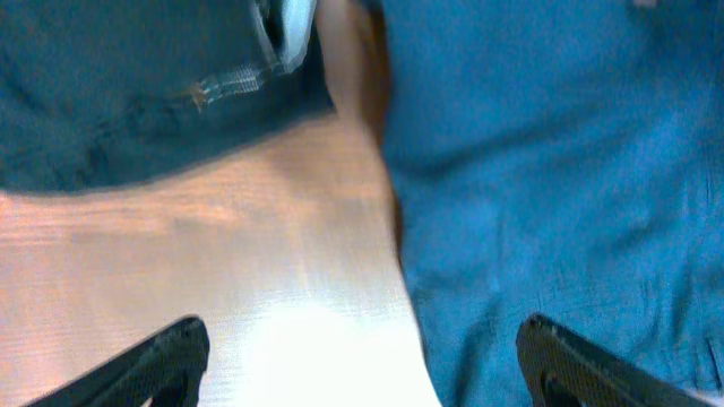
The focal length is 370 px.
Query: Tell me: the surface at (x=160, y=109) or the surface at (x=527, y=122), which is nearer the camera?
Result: The surface at (x=160, y=109)
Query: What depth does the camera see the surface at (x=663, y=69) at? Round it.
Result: 0.32 meters
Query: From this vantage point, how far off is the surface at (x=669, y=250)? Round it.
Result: 0.32 meters
